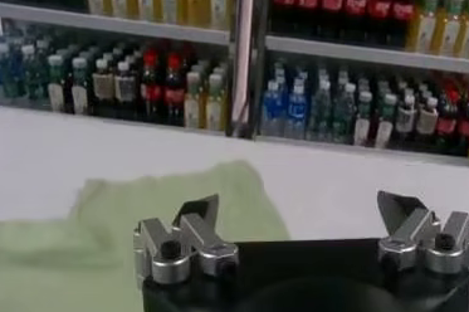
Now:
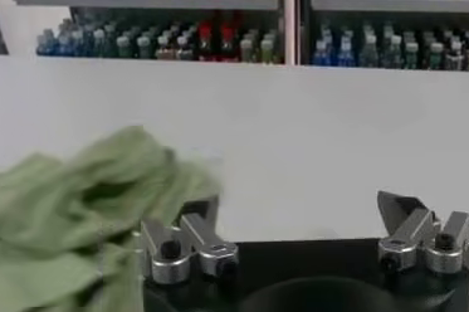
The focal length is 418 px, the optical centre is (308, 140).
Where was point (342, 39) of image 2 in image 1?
[295, 81]
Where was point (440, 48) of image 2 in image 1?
[394, 100]
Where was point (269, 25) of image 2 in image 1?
[220, 58]
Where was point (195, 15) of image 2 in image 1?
[141, 39]
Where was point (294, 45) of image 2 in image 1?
[245, 84]
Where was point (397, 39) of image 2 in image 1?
[352, 87]
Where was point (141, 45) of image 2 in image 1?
[76, 67]
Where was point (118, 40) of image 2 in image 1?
[51, 59]
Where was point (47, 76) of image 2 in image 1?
out of view
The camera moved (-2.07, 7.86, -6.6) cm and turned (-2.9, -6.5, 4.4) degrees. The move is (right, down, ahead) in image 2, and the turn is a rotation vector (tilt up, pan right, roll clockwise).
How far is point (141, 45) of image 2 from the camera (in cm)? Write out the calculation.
Same point in image 1: (76, 67)
Lens distortion: small
With the camera's turn undone = (76, 67) rotated by (2.9, 6.5, -4.4) degrees = (127, 65)
Shift in y = 65 - 45 = 20 px
Pixels from centre = 65 - 140 = -75 px
Depth = (focal length * move down - pixels from centre * move ahead) / shift = (418 * 7.86 - (-75) * (-6.6)) / 20 = (3285.48 - 495) / 20 = 2790.48 / 20 = 139.5 cm
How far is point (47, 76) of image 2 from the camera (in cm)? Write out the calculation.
Same point in image 1: out of view, so can't triangulate
Depth ~ 54.4 cm
